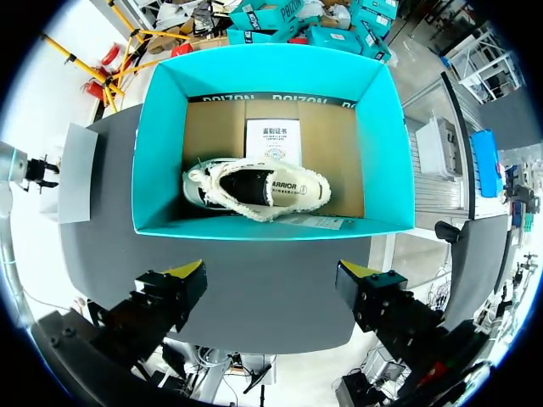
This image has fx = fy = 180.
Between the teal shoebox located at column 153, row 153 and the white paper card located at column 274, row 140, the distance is 23 centimetres.
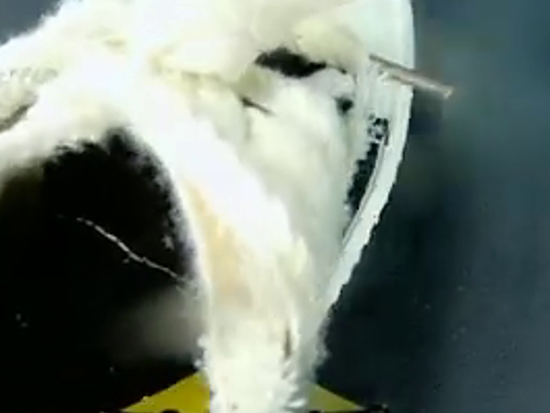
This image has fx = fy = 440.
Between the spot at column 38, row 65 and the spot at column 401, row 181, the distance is 11 centimetres.
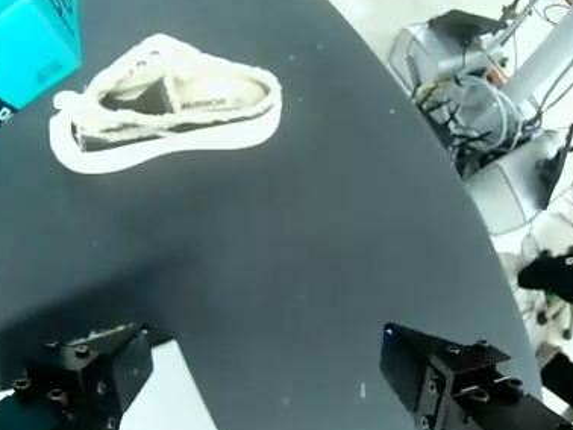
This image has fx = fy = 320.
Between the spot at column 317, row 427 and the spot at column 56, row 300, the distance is 31 centimetres.
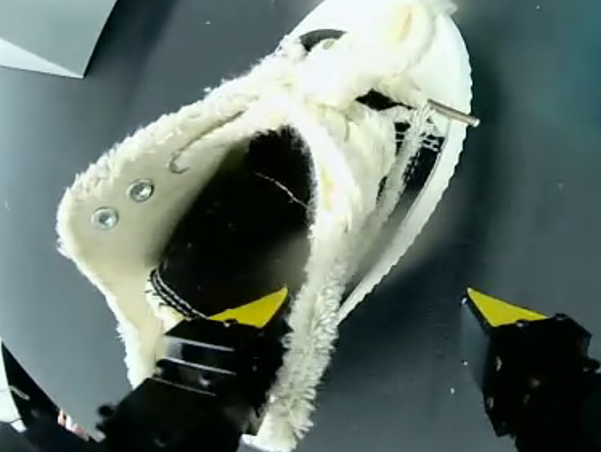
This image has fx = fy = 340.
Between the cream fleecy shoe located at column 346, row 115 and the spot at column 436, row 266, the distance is 10 centimetres.
